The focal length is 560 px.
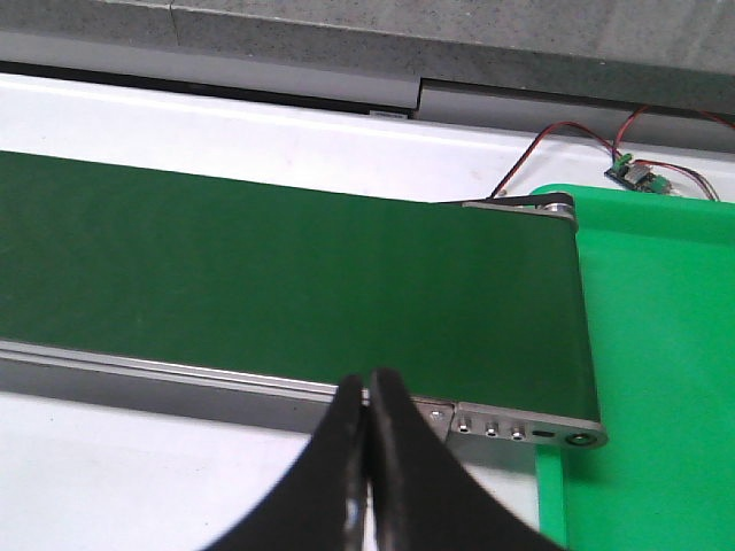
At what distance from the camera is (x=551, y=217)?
0.391 metres

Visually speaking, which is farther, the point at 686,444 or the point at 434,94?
the point at 434,94

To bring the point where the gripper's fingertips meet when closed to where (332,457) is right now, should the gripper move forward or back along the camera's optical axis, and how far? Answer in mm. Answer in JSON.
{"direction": "back", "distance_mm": 36}

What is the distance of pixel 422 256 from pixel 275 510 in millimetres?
304

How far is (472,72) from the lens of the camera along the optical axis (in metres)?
0.507

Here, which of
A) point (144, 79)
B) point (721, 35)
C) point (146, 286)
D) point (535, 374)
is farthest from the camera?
point (144, 79)

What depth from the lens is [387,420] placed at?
91 millimetres

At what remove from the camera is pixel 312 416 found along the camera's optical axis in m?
0.338

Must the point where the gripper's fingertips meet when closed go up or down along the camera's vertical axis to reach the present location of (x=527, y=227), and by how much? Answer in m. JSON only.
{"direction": "up", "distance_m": 0.055}

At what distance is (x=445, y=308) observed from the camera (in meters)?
0.341

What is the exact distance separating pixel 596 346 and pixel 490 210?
123mm

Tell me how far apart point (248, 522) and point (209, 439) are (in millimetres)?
310

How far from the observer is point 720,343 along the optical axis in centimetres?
40.8

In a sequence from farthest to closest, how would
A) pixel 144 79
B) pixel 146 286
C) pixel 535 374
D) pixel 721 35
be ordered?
1. pixel 144 79
2. pixel 721 35
3. pixel 146 286
4. pixel 535 374

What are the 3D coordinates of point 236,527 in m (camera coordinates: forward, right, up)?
(0.065, -0.015, -0.030)

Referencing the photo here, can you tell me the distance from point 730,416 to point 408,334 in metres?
0.226

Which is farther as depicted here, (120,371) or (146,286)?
(146,286)

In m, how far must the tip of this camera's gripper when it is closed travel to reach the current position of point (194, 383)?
0.221

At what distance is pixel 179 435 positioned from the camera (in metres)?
0.354

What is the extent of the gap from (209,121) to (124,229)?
21.4cm

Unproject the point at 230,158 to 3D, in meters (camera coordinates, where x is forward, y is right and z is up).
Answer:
(0.517, -0.122, 0.094)

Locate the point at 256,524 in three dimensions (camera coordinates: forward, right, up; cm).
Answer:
(6.5, -1.2, -3.0)

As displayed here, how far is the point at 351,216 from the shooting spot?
0.385m

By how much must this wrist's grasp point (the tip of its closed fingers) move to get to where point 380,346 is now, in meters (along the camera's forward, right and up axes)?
(0.206, 0.007, -0.016)

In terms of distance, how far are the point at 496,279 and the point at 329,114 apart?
0.287m

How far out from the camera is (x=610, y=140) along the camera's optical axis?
0.554 meters

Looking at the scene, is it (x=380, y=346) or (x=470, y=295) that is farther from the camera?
(x=470, y=295)
